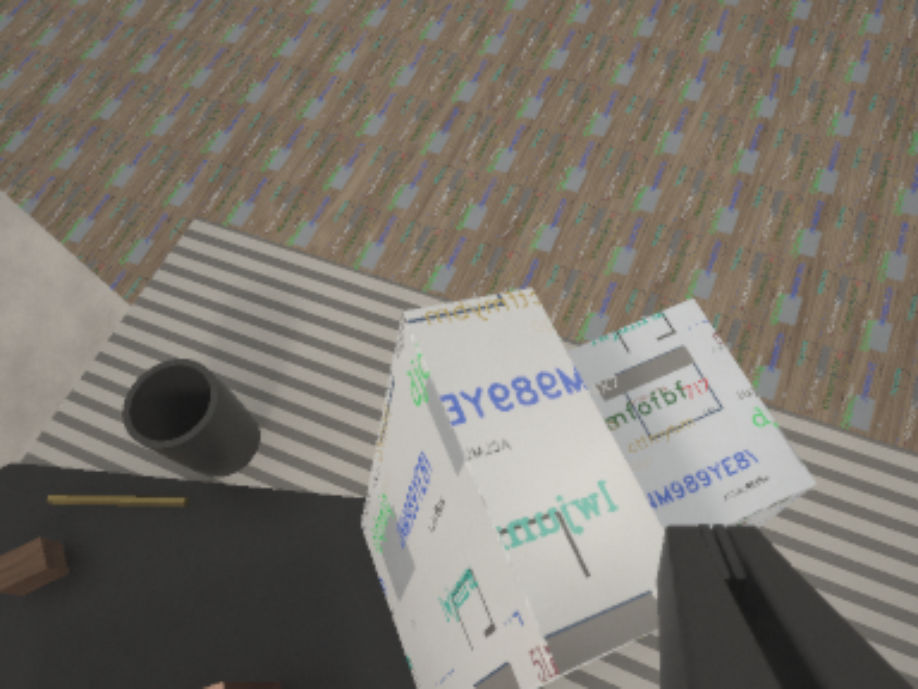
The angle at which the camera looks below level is 60°.
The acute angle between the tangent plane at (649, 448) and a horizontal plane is 0°.
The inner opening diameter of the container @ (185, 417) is 0.043 m.
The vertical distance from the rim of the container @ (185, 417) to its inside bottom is 0.054 m.
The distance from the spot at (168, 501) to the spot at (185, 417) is 0.049 m.
